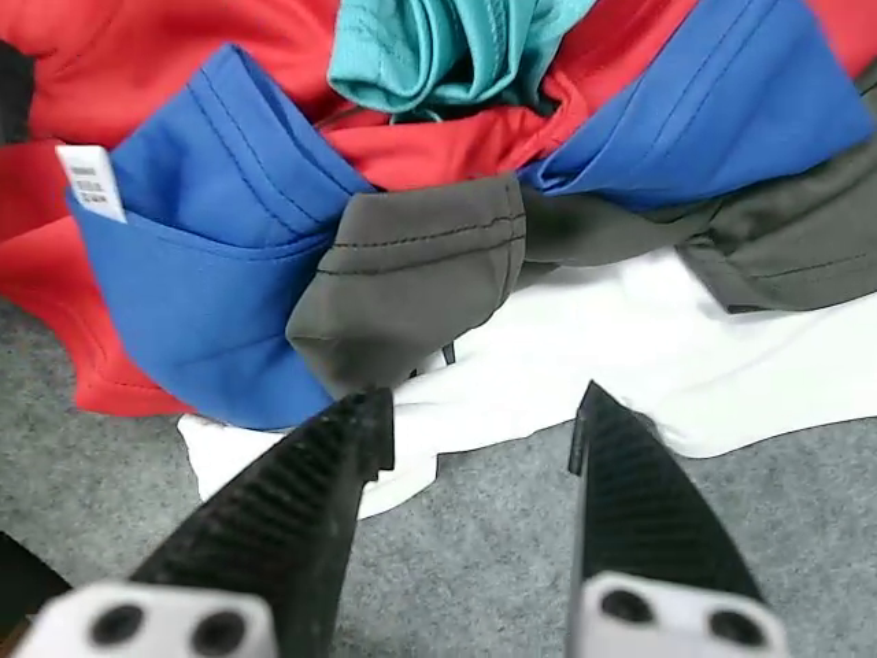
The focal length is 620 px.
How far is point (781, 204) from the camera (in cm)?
23.2
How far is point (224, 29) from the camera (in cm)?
17.3
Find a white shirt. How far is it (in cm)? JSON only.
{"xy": [617, 344], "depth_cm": 26.1}
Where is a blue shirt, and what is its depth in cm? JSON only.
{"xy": [206, 259], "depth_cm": 15.8}
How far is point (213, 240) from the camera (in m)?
0.162
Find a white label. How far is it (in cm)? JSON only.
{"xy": [88, 178], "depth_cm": 15.2}
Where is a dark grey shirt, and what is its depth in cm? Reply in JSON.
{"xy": [411, 273], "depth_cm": 15.1}
